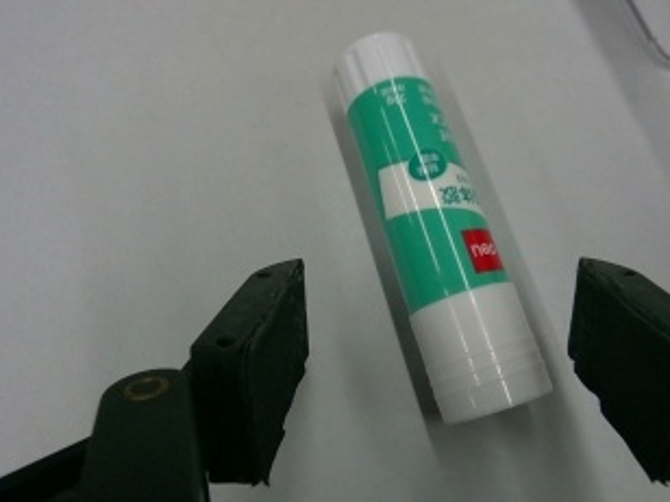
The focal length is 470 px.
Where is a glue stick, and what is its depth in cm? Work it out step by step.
Location: (433, 218)
Endpoints: (360, 42), (500, 410)
Apparent size = √((500 - 360)² + (410 - 42)²) = 394 px
True size ≈ 9.5 cm
Depth = focal length × true size / apparent size = 470 × 9.5 / 394 = 11.3 cm
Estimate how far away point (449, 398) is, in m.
0.101
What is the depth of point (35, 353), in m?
0.118
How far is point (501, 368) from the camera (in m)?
0.097
